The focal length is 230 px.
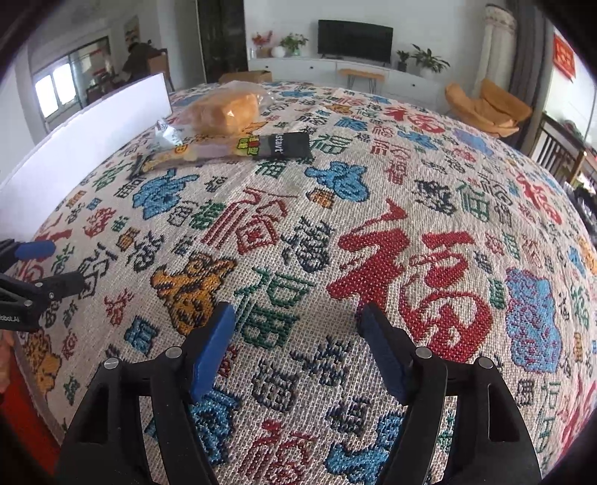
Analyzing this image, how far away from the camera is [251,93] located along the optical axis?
256 millimetres

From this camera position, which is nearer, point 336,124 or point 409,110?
point 336,124

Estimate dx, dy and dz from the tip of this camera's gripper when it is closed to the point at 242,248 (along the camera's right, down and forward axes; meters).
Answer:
(-0.035, -0.036, 0.018)

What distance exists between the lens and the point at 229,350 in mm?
105

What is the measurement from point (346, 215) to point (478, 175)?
0.216 meters

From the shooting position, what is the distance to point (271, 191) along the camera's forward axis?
188mm

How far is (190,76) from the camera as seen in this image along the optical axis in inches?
111.74

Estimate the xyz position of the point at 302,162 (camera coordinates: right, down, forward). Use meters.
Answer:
(0.007, -0.082, 0.215)

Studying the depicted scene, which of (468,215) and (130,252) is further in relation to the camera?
(468,215)

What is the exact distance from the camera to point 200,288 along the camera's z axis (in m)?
0.130

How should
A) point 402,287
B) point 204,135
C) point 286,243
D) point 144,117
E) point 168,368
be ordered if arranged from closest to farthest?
point 168,368, point 402,287, point 286,243, point 204,135, point 144,117

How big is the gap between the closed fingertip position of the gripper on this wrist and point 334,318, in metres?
0.023

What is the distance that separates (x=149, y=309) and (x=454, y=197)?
27.0 cm

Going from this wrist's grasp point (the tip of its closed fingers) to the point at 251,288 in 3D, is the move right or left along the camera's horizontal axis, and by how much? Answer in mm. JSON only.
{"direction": "left", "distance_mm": 26}

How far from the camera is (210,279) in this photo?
5.30 inches

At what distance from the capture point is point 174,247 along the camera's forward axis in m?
0.150

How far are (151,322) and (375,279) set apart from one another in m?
0.138

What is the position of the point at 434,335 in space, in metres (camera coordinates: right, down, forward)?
(0.079, 0.050, 0.107)

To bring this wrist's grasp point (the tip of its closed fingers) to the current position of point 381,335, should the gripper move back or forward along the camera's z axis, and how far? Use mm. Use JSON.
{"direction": "back", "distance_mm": 44}

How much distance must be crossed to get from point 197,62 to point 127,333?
4.304 metres

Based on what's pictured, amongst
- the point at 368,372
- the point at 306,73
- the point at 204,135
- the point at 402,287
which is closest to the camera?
the point at 368,372

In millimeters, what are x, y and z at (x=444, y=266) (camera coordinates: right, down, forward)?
(105, 14, 137)

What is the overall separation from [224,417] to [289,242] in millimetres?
112

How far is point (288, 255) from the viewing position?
0.144 m

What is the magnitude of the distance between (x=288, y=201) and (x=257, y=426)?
152 millimetres

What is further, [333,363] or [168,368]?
[333,363]

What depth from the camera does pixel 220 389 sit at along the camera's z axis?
93mm
